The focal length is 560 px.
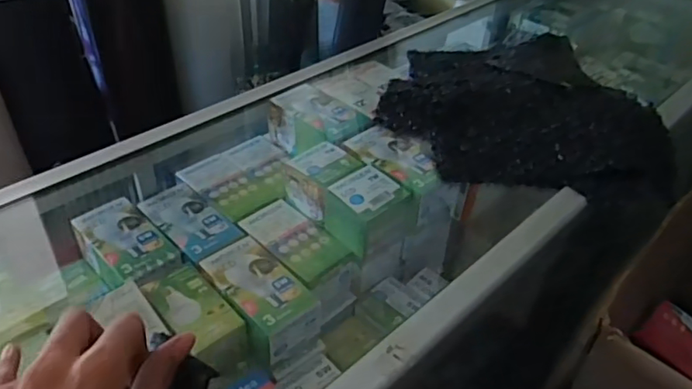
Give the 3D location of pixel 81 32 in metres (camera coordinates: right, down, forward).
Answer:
(-0.666, -0.408, 1.422)

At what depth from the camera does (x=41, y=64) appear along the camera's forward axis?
4.198ft

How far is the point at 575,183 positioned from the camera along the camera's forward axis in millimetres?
575

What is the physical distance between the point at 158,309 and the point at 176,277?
3.8 centimetres

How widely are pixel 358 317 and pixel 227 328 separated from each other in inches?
6.28

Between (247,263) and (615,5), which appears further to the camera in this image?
(615,5)

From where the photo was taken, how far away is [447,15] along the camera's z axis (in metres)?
0.971

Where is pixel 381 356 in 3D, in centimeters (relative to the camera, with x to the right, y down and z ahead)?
(2.5, 11.7, 40.4)

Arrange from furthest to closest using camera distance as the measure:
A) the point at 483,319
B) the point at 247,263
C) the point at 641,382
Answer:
the point at 483,319
the point at 247,263
the point at 641,382

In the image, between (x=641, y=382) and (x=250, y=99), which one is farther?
(x=250, y=99)

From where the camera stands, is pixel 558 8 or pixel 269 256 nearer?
pixel 269 256

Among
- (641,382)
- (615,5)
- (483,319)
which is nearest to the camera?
(641,382)

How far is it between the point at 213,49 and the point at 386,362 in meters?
1.287

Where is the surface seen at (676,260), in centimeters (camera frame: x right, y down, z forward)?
(58.7, 11.8, 100.2)

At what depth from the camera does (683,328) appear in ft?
2.476

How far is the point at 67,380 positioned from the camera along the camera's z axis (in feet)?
0.755

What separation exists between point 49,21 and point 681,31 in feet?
4.375

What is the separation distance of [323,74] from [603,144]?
362mm

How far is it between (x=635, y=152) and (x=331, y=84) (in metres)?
0.371

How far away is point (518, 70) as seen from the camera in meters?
0.729

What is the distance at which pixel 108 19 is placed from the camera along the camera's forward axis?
4.168 feet

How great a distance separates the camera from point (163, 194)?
0.645 meters

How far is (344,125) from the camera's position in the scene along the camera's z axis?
65.0cm
